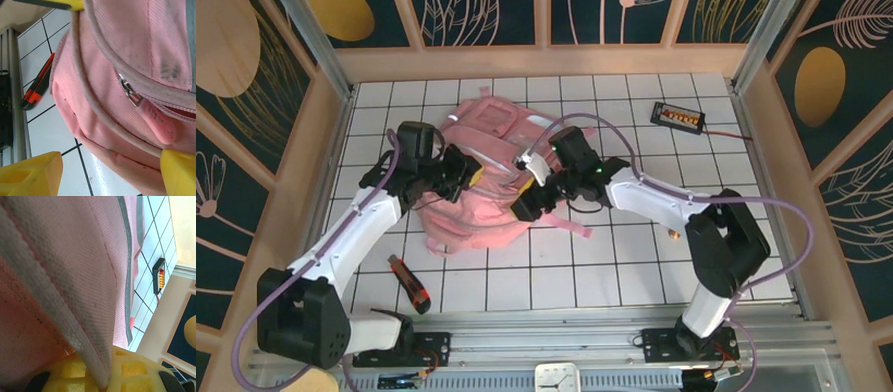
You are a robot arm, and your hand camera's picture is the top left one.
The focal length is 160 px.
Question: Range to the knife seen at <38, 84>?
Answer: roughly 34.9 cm

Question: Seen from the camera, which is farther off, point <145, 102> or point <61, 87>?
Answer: point <61, 87>

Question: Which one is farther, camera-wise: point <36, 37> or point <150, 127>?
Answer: point <36, 37>

